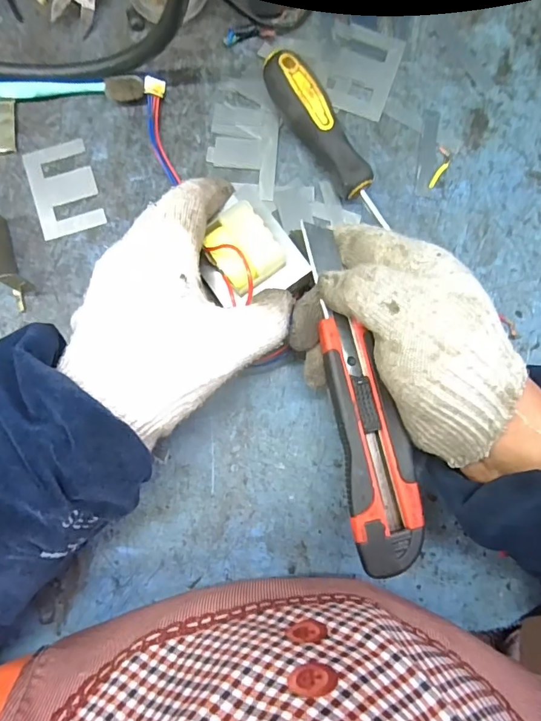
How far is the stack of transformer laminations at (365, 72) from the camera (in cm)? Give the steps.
Edges: (372, 30), (344, 111)
Physical size across the view ~ 6.3 cm
Size in the image = sqrt((372 - 344)**2 + (111 - 30)**2) = 86 px
Focal length ~ 460 px
Depth = focal length * physical size / size in the image = 460 * 6.3 / 86 = 33.7 cm
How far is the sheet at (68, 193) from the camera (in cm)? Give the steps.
Edges: (51, 146), (76, 233)
Physical size across the view ~ 6.3 cm
Size in the image = sqrt((76 - 51)**2 + (233 - 146)**2) = 91 px
Depth = focal length * physical size / size in the image = 460 * 6.3 / 91 = 31.8 cm
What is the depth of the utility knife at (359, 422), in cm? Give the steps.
Edges: (328, 229), (389, 578)
Physical size across the view ~ 20.2 cm
Size in the image = sqrt((389 - 328)**2 + (578 - 229)**2) = 354 px
Depth = focal length * physical size / size in the image = 460 * 20.2 / 354 = 26.2 cm
